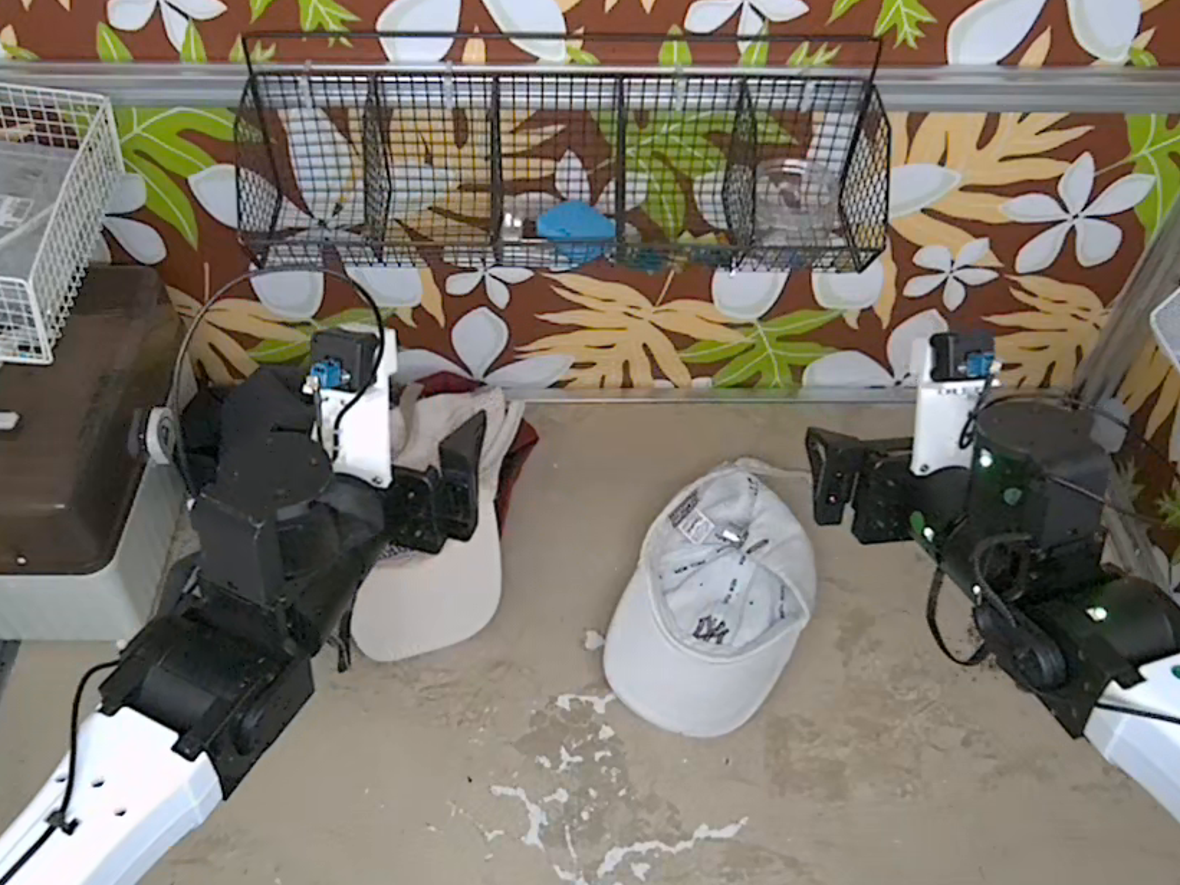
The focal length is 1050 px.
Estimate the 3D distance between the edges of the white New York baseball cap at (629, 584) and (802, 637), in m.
0.171
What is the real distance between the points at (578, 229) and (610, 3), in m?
0.190
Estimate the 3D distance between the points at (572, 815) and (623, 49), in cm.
68.1
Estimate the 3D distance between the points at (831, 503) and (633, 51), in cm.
48.0
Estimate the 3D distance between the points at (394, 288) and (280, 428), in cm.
55.5
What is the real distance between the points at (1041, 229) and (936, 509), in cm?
59.6
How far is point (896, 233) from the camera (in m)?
1.105
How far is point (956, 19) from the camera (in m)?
0.922
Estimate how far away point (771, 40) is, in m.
0.937
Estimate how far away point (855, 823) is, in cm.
92.1
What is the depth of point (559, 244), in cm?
93.7
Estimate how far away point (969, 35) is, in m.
0.931
